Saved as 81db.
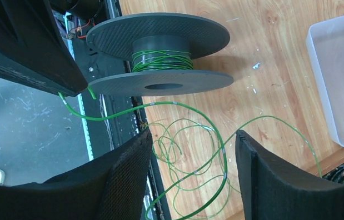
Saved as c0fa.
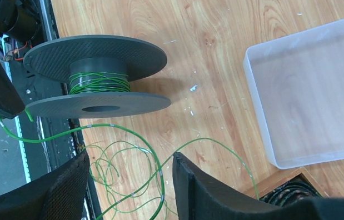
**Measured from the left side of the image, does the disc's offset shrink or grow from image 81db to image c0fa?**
Shrink

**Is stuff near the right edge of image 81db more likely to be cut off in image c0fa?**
No

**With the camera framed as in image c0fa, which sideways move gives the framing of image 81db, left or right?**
Left

